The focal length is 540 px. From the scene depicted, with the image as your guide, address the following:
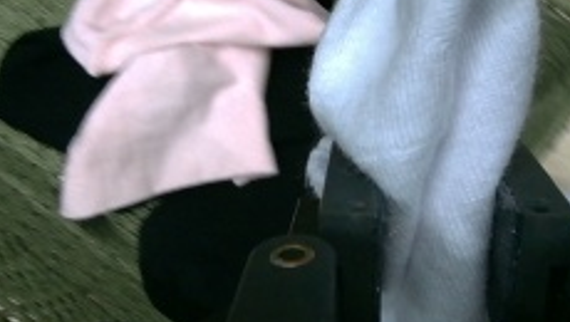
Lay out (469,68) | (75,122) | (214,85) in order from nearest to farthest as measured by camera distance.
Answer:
(469,68) → (214,85) → (75,122)

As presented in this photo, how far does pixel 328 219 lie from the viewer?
3.02 inches

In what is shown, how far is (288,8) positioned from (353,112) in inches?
9.03

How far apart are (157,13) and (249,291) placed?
0.914 ft

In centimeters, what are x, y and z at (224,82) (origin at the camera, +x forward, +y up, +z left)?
(29.9, 4.2, 3.1)

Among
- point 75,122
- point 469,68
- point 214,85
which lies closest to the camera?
point 469,68

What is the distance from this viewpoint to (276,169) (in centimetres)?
31.0

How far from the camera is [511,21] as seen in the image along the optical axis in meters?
0.067

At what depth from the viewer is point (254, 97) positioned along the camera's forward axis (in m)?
0.302

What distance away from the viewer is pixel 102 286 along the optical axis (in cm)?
33.7

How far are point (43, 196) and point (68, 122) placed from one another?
0.160ft

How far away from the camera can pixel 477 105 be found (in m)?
0.071

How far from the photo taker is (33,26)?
34.7 centimetres

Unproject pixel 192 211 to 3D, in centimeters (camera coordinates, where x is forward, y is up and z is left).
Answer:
(32.1, -2.8, 5.1)

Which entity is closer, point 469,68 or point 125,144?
point 469,68

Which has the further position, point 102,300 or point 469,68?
point 102,300

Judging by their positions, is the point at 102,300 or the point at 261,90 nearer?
the point at 261,90

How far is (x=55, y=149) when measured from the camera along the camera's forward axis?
33.7cm

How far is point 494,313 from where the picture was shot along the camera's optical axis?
0.252 ft

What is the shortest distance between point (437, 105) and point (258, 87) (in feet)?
0.776

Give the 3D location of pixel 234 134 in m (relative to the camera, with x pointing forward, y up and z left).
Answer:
(0.305, 0.015, 0.027)

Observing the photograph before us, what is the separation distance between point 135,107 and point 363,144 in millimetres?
237
